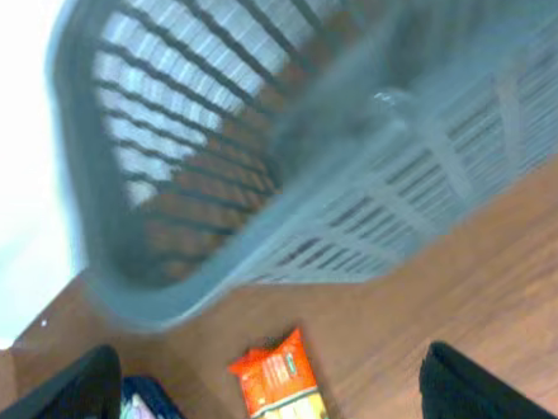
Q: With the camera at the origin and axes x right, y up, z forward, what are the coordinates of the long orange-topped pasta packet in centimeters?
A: [-1.1, -15.3, 41.8]
